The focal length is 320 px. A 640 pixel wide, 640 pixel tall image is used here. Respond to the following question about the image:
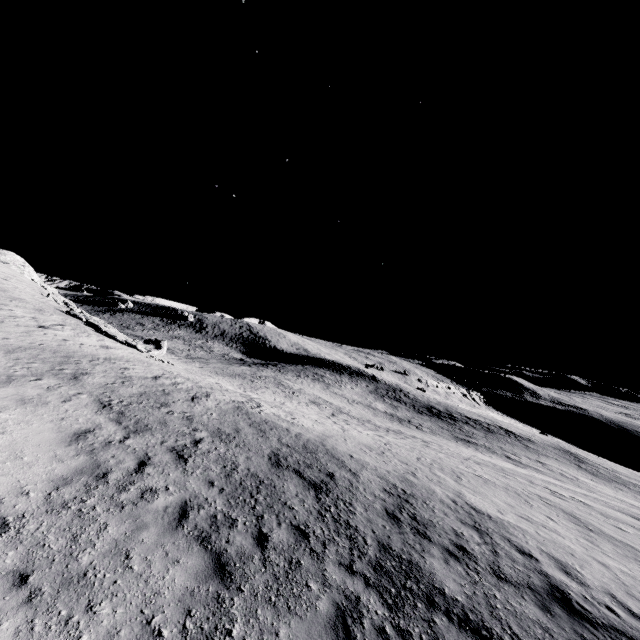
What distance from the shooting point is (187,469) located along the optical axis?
29.6 feet

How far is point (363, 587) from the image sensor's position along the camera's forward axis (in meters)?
6.59

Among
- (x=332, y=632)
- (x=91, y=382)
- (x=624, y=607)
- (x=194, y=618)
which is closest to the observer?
(x=194, y=618)

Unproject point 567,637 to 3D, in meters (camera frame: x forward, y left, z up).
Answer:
(6.48, -5.01, -6.43)

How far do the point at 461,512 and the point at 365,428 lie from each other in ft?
59.8

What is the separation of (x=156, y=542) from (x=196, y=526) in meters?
0.89

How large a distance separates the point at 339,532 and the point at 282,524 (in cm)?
147

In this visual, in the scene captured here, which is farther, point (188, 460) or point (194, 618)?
point (188, 460)

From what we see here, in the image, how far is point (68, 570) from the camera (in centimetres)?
532

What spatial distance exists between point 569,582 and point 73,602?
435 inches

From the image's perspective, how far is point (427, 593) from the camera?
6816mm

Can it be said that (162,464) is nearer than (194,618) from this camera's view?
No

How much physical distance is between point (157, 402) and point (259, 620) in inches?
380

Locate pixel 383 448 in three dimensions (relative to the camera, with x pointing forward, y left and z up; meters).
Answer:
(16.56, -3.29, -6.65)

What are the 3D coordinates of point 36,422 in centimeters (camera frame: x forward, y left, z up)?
(891, 789, -285)

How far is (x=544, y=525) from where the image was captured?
11414 millimetres

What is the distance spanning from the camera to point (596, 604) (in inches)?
302

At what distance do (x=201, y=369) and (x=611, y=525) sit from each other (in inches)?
1590

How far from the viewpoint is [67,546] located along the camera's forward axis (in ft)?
18.8

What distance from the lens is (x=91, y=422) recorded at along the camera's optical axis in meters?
9.91

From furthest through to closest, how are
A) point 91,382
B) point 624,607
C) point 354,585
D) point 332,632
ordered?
point 91,382, point 624,607, point 354,585, point 332,632

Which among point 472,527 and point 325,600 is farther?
point 472,527

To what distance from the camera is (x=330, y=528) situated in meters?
8.12
